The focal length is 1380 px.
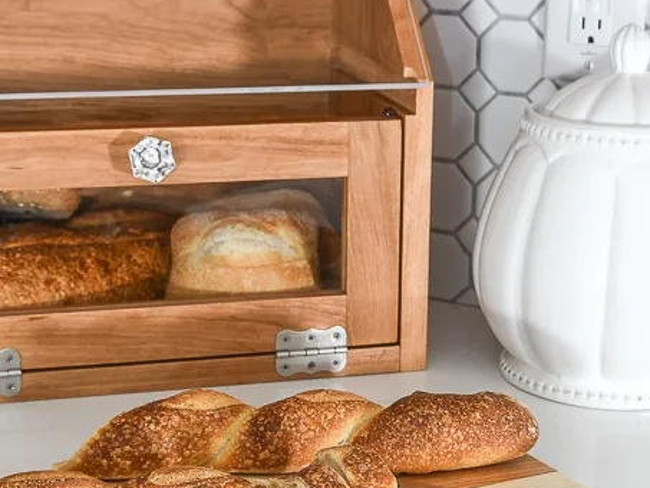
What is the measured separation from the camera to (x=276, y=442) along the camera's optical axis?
3.09 ft

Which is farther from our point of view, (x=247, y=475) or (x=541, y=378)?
(x=541, y=378)

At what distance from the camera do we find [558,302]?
1.14 metres

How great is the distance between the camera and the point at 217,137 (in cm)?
118

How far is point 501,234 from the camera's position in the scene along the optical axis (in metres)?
1.18

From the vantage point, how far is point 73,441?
43.1 inches

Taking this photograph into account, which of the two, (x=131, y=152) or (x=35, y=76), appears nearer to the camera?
(x=131, y=152)

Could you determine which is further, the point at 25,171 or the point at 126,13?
the point at 126,13

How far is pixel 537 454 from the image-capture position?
1.07 metres

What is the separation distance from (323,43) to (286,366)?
15.4 inches

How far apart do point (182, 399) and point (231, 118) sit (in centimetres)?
35

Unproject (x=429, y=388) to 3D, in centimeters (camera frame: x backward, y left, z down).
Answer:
(-123, -9, 13)

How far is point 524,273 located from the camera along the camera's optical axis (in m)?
1.16

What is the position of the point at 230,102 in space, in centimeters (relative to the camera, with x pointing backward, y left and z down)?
(-142, 10, -14)

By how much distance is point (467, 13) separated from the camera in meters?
1.42

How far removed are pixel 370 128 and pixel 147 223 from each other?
0.21 meters

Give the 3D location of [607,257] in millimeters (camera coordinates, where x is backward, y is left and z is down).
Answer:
(-1117, -231, 11)

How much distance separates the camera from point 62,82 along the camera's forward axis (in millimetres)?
1403

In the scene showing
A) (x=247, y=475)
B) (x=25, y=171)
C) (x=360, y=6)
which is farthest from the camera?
(x=360, y=6)

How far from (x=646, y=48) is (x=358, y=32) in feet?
1.05

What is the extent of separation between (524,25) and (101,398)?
0.57 meters

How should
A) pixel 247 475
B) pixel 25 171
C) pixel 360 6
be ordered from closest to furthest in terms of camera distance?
pixel 247 475 → pixel 25 171 → pixel 360 6

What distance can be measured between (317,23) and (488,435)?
0.62m
